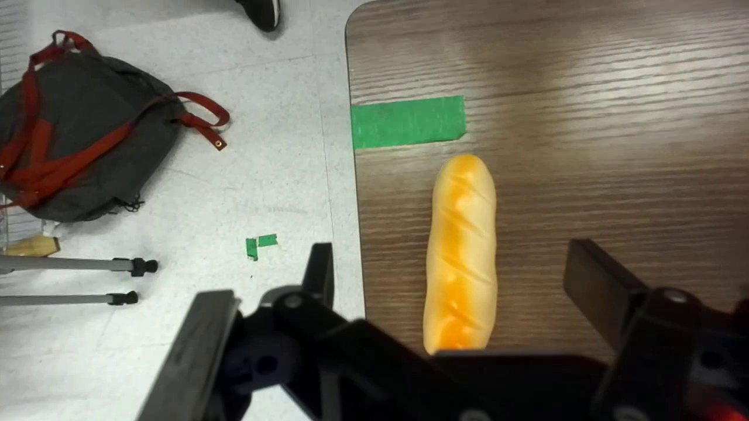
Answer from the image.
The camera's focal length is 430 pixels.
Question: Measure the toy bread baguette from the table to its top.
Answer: about 3.6 cm

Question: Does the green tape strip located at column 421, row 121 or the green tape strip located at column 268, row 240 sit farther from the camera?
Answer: the green tape strip located at column 268, row 240

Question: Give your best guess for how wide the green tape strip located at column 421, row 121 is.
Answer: about 2.4 cm

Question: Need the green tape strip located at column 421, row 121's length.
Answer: about 6.2 cm

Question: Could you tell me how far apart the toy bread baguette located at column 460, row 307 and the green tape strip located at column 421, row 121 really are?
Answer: about 10.2 cm

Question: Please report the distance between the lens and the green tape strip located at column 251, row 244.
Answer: about 97.6 cm

